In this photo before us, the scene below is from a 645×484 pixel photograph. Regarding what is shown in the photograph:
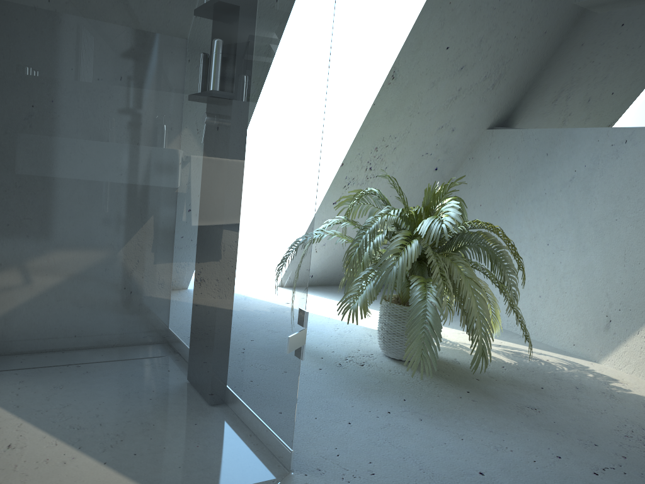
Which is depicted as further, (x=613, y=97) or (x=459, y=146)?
(x=459, y=146)

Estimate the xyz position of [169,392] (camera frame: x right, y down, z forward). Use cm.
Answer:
(-28, 27, 101)

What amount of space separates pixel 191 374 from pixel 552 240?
2.64m

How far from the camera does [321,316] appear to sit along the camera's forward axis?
3.32 m

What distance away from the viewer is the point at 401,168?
3.59m

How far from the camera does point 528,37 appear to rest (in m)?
3.17

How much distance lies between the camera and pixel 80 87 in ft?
2.42

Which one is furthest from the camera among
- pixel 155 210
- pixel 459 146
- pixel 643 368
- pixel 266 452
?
pixel 459 146

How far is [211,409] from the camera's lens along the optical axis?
1.15 m

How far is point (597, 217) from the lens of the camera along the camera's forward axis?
296 cm

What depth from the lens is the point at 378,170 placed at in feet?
11.6

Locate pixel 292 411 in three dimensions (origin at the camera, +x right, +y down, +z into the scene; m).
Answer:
(-0.08, 0.46, 1.53)

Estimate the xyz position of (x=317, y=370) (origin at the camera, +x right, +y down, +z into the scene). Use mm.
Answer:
(-20, 555, 2419)

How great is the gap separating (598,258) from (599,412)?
3.21 feet

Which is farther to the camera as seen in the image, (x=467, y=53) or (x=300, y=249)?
(x=467, y=53)

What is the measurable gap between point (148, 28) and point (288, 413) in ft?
3.42

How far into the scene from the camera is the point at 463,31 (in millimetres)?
2973

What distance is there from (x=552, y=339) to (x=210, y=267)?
2.64m

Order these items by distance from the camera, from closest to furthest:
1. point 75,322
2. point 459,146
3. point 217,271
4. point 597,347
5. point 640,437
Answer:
point 75,322
point 217,271
point 640,437
point 597,347
point 459,146

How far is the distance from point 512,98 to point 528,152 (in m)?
0.39

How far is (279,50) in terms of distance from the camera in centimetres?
120

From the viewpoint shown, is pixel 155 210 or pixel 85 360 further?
pixel 155 210

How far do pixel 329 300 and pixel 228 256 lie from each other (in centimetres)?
266
